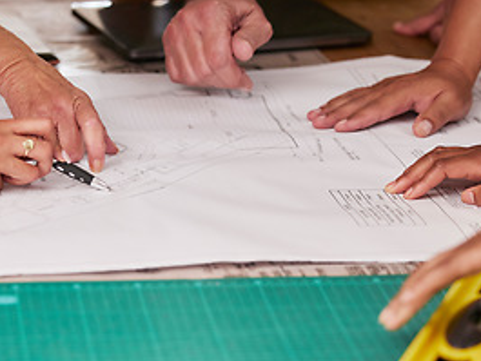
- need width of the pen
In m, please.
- 0.01 m
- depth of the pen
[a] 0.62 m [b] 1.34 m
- b
